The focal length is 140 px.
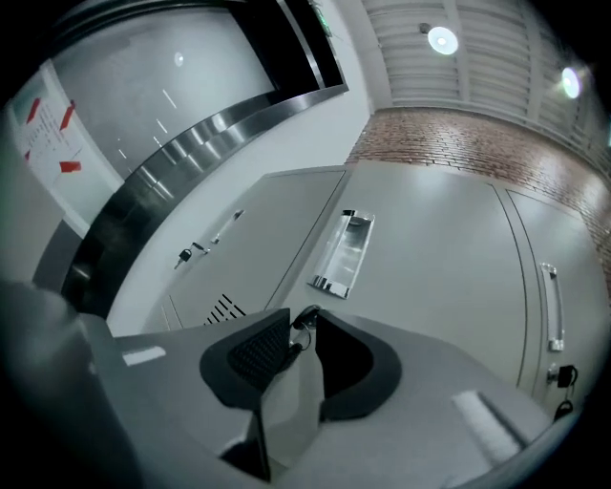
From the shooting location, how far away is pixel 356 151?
3.851ft

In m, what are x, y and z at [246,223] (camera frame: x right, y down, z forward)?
(-0.120, -0.035, 0.285)

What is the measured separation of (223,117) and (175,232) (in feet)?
1.136

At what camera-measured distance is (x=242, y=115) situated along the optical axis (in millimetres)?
346

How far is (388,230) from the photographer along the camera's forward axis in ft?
0.504

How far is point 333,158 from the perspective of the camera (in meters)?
0.939

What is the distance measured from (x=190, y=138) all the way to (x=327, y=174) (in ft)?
1.164

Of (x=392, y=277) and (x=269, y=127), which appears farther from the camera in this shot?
(x=269, y=127)

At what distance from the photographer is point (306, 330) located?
0.128m

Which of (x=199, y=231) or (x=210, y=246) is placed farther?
(x=199, y=231)

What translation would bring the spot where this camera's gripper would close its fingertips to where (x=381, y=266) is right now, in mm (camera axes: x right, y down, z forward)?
(83, -27, 26)

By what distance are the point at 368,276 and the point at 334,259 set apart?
0.133 ft

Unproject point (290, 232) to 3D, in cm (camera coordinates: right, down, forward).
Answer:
(-2.1, -1.3, 21.5)

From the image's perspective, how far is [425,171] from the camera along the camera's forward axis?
186mm

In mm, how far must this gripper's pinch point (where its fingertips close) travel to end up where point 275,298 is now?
58

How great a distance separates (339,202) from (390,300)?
147 millimetres

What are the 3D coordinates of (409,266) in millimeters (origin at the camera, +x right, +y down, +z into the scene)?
(101, 25, 121)

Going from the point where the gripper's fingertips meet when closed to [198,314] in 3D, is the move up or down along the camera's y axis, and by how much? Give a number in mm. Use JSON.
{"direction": "down", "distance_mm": 63}

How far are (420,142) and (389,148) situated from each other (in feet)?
1.045

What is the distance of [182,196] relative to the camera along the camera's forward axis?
28.1 centimetres

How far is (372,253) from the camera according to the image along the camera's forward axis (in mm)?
145

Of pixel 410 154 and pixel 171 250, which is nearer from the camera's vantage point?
pixel 171 250

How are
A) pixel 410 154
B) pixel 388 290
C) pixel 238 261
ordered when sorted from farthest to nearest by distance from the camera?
pixel 410 154
pixel 238 261
pixel 388 290

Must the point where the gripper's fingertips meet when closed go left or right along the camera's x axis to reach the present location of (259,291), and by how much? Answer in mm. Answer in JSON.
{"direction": "left", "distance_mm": 50}

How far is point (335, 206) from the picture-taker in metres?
0.204

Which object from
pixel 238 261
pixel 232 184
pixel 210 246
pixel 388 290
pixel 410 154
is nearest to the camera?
pixel 388 290

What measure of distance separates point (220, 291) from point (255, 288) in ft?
0.230
